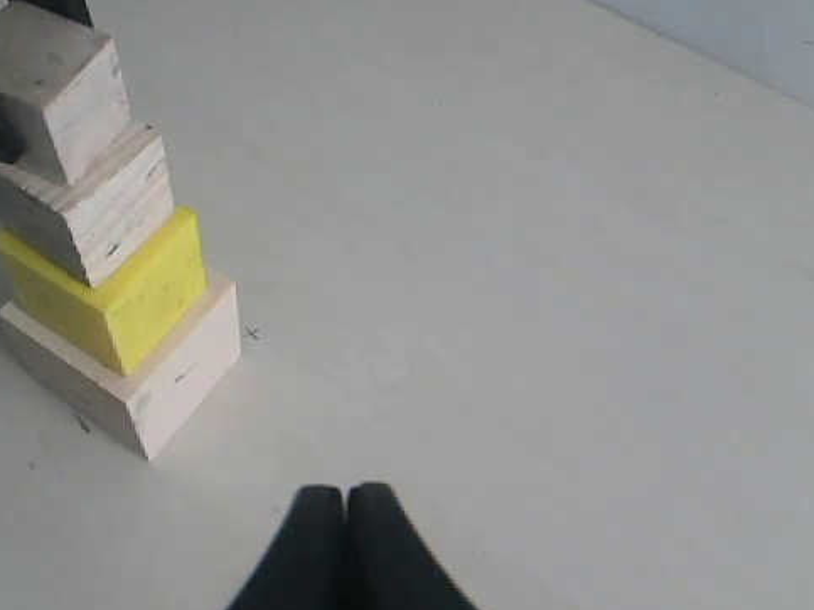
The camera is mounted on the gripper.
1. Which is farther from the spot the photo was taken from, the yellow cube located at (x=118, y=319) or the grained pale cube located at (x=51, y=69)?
the yellow cube
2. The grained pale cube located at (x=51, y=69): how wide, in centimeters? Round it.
4 cm
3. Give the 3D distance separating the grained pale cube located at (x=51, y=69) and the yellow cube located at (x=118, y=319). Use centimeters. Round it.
11 cm
